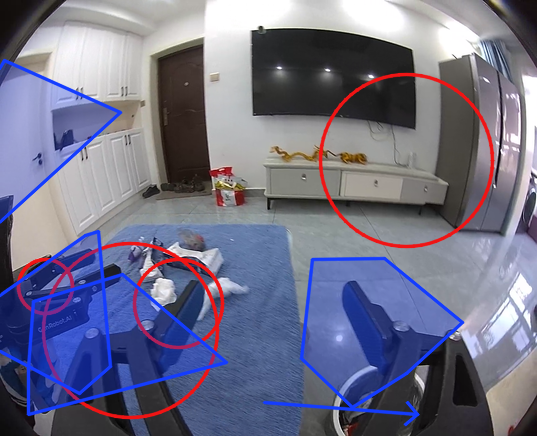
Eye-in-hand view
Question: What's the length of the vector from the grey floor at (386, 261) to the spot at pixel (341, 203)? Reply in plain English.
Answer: Estimated: 90 centimeters.

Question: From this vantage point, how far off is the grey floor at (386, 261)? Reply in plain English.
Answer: Roughly 111 centimeters.

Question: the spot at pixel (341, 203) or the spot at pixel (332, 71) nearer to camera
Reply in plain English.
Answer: That's the spot at pixel (332, 71).

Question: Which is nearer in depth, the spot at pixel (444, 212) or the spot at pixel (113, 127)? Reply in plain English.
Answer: The spot at pixel (444, 212), by the look of it.

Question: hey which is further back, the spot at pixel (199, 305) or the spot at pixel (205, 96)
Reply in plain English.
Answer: The spot at pixel (205, 96) is deeper.

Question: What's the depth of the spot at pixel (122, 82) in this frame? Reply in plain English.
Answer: I'd say 151 centimeters.

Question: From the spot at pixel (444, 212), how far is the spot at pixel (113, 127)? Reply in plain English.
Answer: Roughly 393 centimeters.

